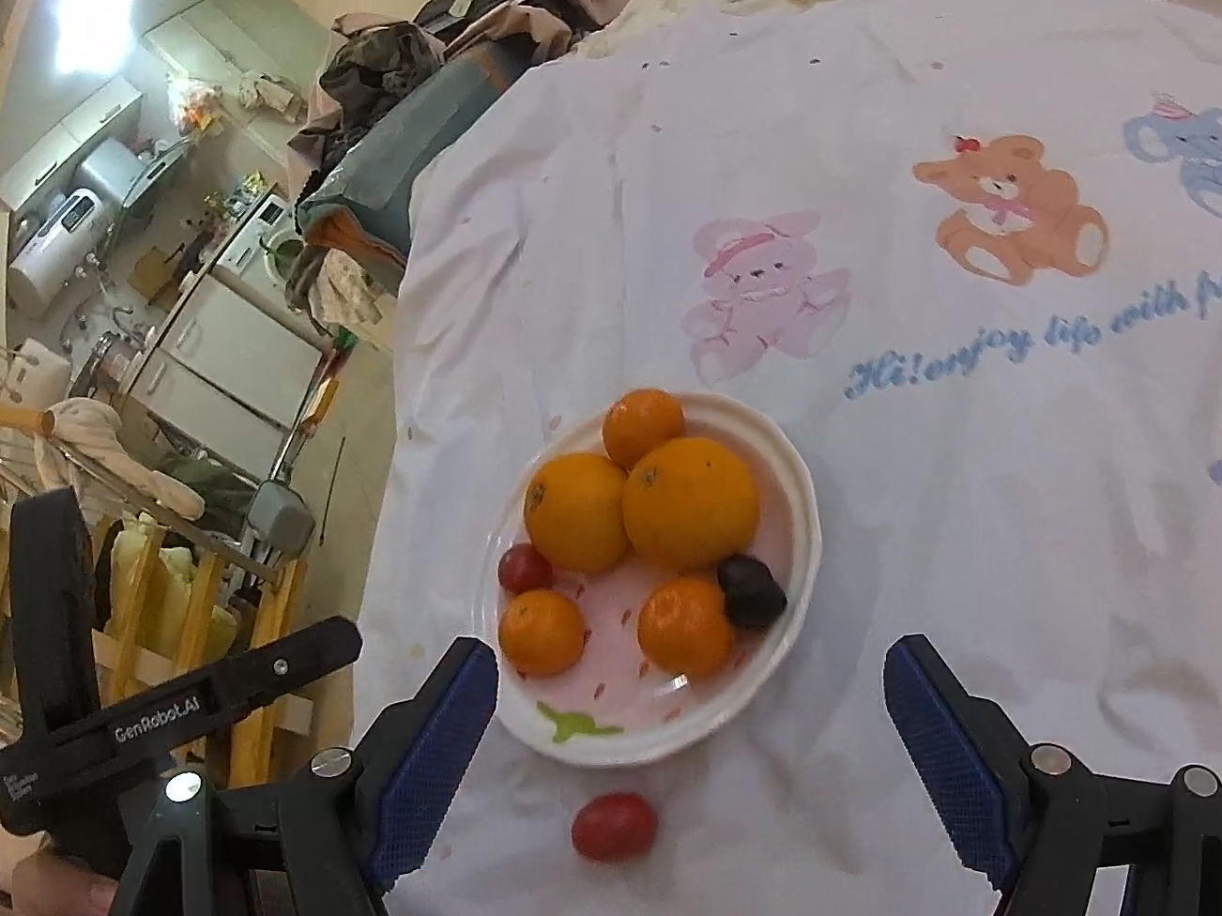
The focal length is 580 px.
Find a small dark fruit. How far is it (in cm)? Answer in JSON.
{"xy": [752, 596], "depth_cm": 22.9}
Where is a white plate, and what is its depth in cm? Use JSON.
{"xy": [648, 715], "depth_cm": 24.8}
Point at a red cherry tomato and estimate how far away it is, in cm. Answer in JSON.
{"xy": [617, 825], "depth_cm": 21.5}
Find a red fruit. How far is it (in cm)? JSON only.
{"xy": [523, 567], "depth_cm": 29.9}
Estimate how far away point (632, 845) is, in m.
0.21
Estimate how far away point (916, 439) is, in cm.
24.3
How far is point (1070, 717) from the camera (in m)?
0.16
